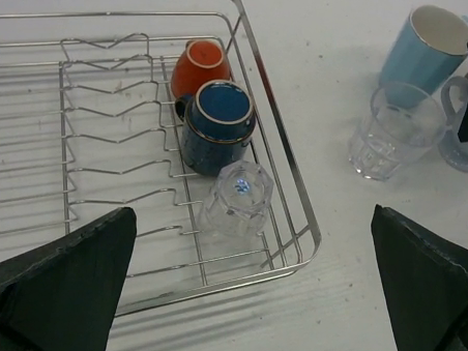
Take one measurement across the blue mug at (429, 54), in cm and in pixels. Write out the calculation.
True span ≈ 7.6 cm
Opposite edges: (397, 38), (457, 68)
Span in pixels = √((457 − 397)² + (68 − 38)²) = 67 px
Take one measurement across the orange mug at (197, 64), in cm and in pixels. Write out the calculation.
True span ≈ 6.0 cm
Opposite edges: (172, 76), (224, 53)
Span in pixels = √((224 − 172)² + (76 − 53)²) = 57 px
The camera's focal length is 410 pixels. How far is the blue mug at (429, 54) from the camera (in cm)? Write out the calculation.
Depth = focal length × true span ÷ span in pixels = 410 × 7.6 ÷ 67 = 46.5 cm
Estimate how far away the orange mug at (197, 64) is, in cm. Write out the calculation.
Depth = focal length × true span ÷ span in pixels = 410 × 6.0 ÷ 57 = 43.2 cm
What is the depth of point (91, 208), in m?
0.387
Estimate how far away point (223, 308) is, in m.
0.366
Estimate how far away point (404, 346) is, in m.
0.115
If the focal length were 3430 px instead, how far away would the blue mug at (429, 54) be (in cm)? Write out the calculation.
Depth = focal length × true span ÷ span in pixels = 3430 × 7.6 ÷ 67 = 389.1 cm
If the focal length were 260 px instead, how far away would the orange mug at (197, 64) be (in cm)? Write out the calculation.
Depth = focal length × true span ÷ span in pixels = 260 × 6.0 ÷ 57 = 27.4 cm
